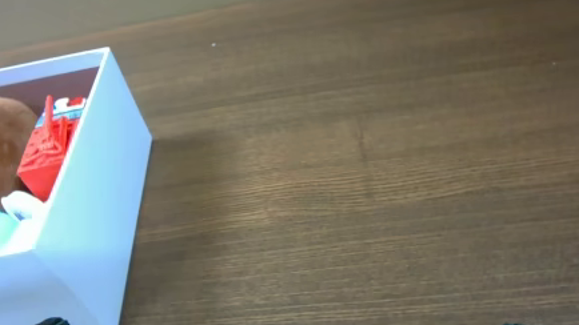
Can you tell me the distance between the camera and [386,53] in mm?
440

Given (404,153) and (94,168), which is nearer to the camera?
(94,168)

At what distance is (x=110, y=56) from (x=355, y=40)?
254 millimetres

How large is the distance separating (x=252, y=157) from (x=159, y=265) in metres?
0.114

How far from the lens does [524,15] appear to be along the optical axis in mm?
455

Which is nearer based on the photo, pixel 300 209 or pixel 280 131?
pixel 300 209

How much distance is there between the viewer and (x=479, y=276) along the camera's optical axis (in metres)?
0.247

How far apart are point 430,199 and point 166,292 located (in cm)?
18.5

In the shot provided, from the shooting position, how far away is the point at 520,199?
0.283 m

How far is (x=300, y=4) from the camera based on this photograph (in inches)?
21.83

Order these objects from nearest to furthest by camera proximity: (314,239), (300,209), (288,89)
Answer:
(314,239) < (300,209) < (288,89)

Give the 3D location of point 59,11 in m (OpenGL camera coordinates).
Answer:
(-0.303, 0.199, -0.573)

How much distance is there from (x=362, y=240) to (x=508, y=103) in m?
0.183

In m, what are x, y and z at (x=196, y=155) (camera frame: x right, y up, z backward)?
(-0.078, 0.006, -0.365)

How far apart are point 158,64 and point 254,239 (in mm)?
289

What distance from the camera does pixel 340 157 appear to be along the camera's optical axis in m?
0.337

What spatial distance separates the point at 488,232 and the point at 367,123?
0.136 metres

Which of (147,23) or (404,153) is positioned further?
(147,23)

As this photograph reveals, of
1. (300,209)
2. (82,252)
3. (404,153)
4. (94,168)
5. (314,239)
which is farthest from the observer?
(404,153)

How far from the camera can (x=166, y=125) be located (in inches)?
15.88

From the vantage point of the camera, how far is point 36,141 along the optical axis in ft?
0.967

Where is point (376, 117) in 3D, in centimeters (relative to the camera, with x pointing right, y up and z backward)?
(7.3, 3.7, -36.7)

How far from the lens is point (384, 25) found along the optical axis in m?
0.482
